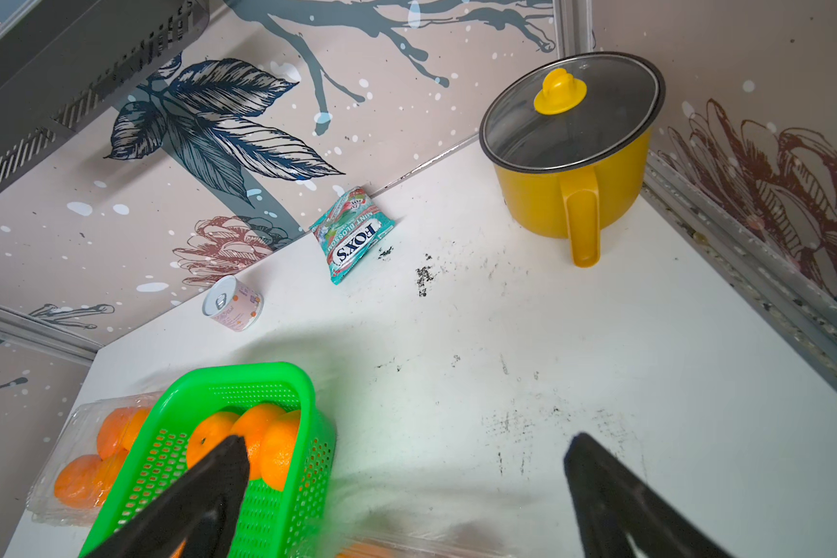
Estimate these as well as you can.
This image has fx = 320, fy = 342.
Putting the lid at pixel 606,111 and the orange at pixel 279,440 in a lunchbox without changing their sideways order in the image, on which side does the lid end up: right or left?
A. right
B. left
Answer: A
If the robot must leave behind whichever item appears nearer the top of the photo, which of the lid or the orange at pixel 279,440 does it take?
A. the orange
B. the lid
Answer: A
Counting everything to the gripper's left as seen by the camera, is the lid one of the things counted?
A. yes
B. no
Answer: B
